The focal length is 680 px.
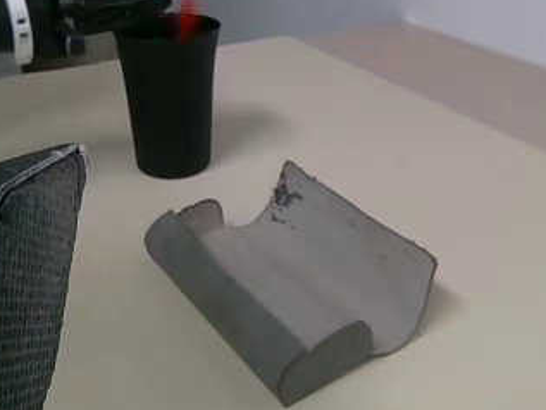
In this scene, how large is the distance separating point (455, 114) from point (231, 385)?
16.31 inches

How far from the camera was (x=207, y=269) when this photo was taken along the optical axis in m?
0.38

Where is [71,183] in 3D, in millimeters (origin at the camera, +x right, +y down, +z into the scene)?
(-28, -3, 93)

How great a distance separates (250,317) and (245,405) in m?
0.04

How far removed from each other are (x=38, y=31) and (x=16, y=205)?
40.9 cm

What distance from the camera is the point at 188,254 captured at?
1.276 ft

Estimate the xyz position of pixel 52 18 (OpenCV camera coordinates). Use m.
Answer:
(-0.150, -0.127, 0.448)

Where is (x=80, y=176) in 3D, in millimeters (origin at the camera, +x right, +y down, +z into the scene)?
(-28, -4, 98)

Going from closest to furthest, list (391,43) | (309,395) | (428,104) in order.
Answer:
(309,395) → (428,104) → (391,43)

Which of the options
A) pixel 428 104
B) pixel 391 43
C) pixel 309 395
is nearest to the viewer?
pixel 309 395

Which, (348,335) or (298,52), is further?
(298,52)

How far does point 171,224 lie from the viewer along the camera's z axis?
15.99 inches

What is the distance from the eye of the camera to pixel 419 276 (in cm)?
38.5

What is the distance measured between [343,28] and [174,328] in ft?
2.36

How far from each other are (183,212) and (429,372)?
0.17m

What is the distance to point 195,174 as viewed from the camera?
1.740 ft

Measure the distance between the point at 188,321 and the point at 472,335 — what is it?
0.493 feet

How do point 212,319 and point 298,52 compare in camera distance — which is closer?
point 212,319

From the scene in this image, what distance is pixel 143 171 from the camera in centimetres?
52.5

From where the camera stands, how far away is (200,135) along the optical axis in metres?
0.52

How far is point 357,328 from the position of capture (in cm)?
34.0

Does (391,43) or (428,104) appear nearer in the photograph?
(428,104)

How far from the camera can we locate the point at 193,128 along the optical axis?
51.2 centimetres
